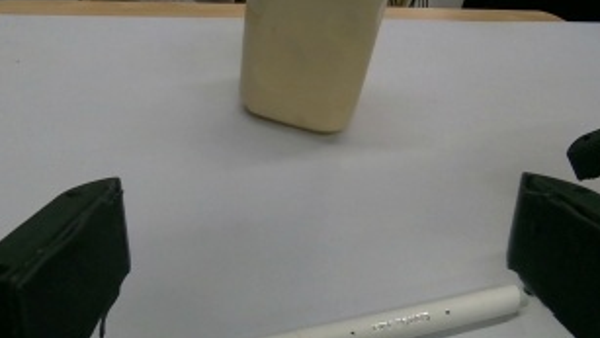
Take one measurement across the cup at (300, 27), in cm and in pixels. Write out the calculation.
Actual span ≈ 7.9 cm
Opposite edges: (245, 14), (372, 45)
Apparent span = √((372 − 245)² + (45 − 14)²) = 131 px
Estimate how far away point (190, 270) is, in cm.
20.5
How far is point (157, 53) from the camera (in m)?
0.37
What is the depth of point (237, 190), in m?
0.25
